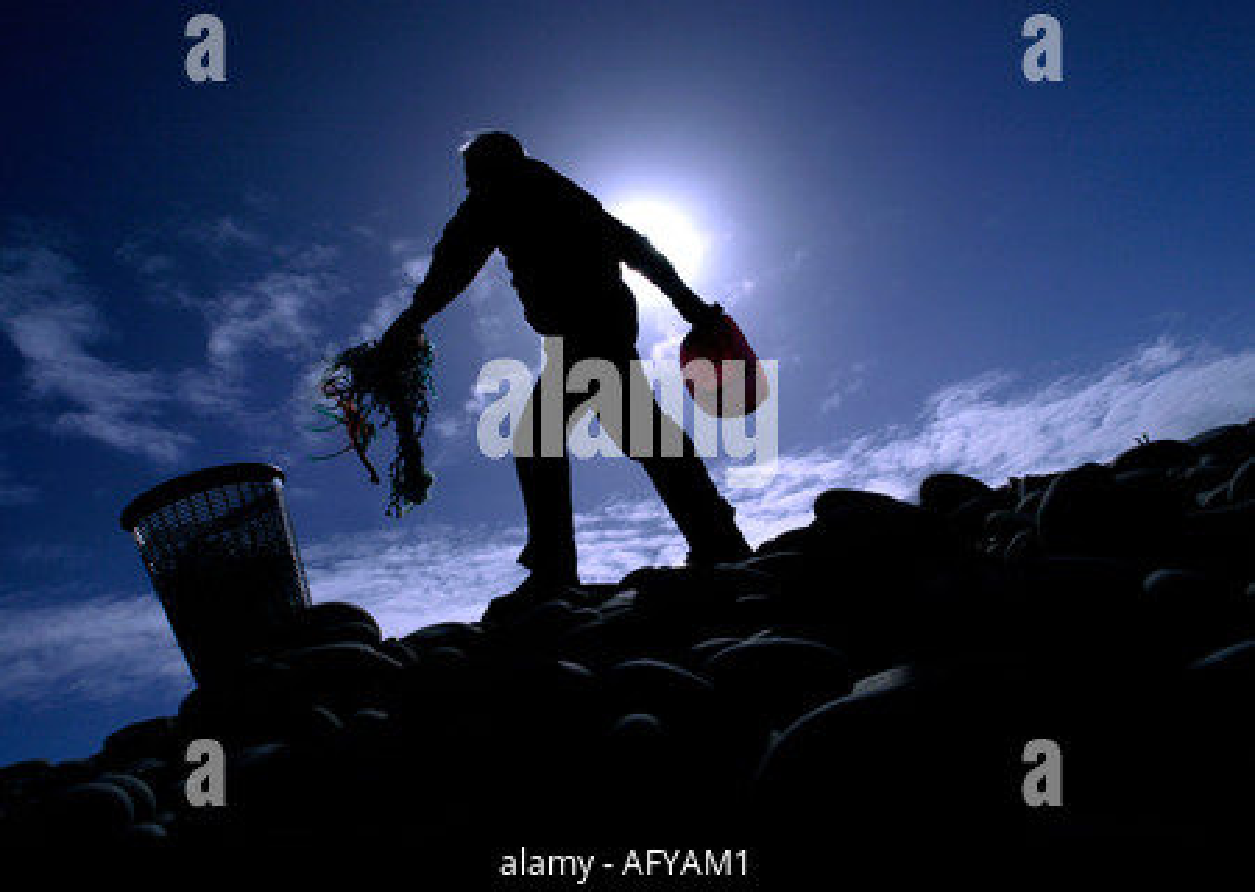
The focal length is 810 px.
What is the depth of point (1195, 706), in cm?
110.3
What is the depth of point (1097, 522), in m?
1.83
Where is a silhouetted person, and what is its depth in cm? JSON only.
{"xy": [584, 324], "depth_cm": 266.5}
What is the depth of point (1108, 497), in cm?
184.4
